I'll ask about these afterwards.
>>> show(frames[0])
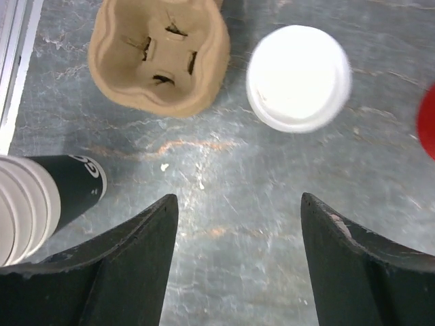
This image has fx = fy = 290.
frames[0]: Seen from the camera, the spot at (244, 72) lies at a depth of 30.9cm.
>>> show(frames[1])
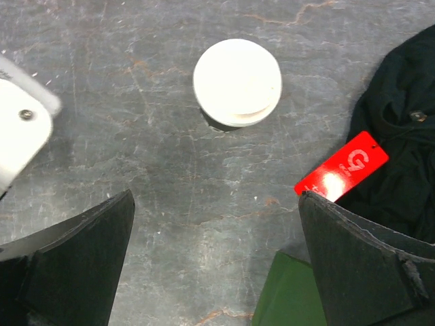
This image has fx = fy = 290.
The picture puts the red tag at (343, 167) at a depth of 39.3cm.
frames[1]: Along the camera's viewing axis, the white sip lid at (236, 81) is 28.6cm out.
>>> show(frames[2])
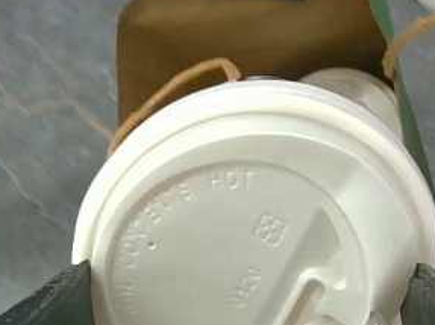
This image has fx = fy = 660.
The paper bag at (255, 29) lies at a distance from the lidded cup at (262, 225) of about 19.3cm.
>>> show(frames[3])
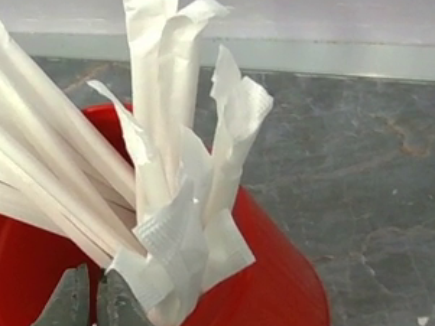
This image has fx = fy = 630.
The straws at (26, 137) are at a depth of 21.5cm.
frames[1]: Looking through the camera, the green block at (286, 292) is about 31.3cm away.
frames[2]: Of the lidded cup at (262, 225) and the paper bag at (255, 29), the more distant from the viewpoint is the paper bag.
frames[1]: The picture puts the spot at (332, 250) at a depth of 10.7cm.
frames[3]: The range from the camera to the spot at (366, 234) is 33.5cm.
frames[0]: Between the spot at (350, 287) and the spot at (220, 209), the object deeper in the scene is the spot at (220, 209).
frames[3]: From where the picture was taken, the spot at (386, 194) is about 34.0cm away.
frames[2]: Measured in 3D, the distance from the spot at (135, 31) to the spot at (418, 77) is 36.2cm.
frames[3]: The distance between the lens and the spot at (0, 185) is 22.7cm.
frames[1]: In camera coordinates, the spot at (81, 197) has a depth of 36.7cm.
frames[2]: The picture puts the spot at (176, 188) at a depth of 14.1cm.
